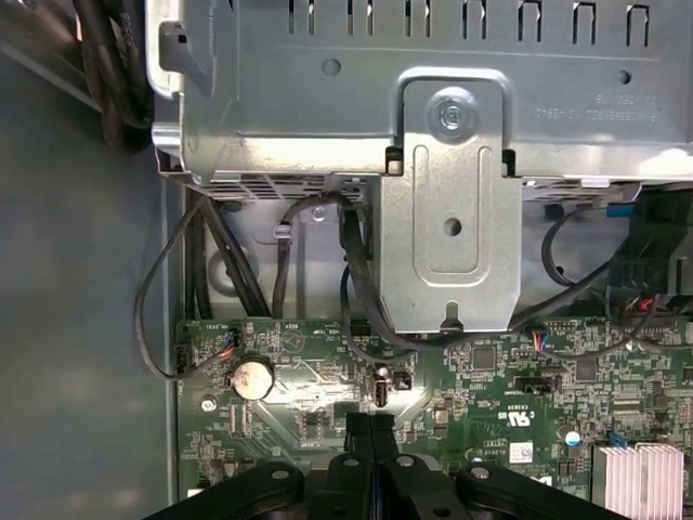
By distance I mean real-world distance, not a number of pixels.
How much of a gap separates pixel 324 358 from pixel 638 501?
0.187 m

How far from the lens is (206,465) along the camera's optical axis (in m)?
0.224

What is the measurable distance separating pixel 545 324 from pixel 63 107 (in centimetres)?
23.3

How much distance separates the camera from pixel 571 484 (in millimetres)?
237

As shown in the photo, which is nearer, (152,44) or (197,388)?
(152,44)

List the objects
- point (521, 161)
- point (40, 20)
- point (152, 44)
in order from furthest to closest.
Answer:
point (521, 161), point (40, 20), point (152, 44)

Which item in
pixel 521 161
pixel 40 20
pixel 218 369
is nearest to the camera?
pixel 40 20

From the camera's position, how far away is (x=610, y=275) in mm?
187

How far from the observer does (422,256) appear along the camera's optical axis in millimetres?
143

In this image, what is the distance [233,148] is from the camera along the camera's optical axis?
0.140 meters

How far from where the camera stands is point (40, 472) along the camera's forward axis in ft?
0.385

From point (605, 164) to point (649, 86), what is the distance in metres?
0.029

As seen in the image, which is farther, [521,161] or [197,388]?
[197,388]

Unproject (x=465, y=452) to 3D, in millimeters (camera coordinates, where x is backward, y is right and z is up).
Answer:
(-232, 66, -102)

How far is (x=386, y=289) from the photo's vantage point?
0.143 meters

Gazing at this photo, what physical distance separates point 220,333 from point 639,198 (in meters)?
0.204

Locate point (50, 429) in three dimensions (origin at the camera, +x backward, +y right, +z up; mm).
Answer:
(-122, -84, -47)

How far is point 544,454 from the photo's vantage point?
235 millimetres

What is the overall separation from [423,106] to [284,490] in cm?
12.0

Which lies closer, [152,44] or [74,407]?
[152,44]

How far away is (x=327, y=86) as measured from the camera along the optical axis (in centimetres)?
13.9

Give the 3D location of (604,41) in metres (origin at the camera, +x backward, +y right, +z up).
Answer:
(-0.143, 0.088, 0.075)

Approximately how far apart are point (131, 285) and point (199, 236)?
0.063 meters
